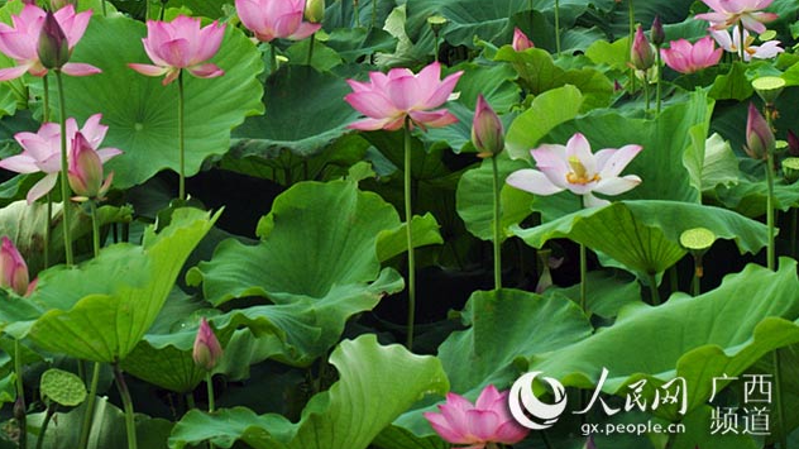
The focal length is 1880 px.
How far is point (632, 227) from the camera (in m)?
2.919
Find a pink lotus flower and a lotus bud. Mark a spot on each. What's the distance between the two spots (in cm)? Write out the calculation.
Pink lotus flower: at (578, 171), depth ≈ 291.3 cm
Lotus bud: at (86, 170), depth ≈ 289.0 cm
Difference in the image plane ≈ 75.9 cm
Depth difference = 291.3 − 289.0 = 2.3 cm
Distance = √(difference in the image plane² + depth difference²) = √(75.9² + 2.3²) = 75.9 cm
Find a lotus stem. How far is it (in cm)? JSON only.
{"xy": [408, 233], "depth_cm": 295.1}
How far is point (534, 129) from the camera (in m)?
3.342
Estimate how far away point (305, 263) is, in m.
3.111
